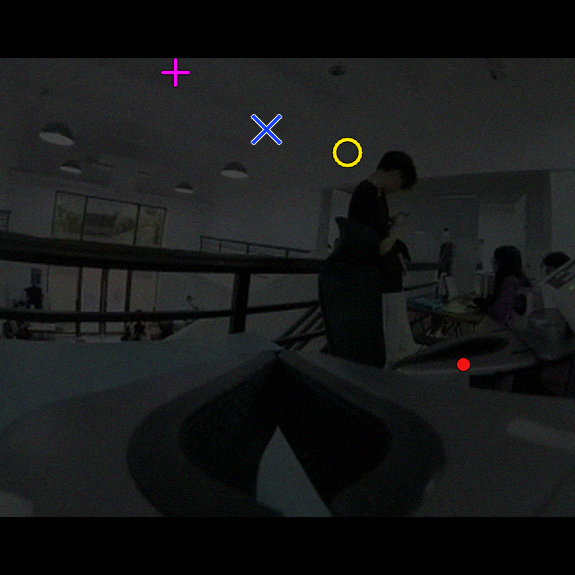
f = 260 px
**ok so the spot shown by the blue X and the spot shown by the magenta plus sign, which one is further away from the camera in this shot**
spot shown by the blue X

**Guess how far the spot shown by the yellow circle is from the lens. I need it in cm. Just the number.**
402

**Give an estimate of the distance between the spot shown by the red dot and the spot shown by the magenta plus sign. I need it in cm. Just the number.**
469

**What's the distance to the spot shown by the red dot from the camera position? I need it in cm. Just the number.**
17

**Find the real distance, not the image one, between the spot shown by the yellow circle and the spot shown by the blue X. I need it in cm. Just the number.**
193

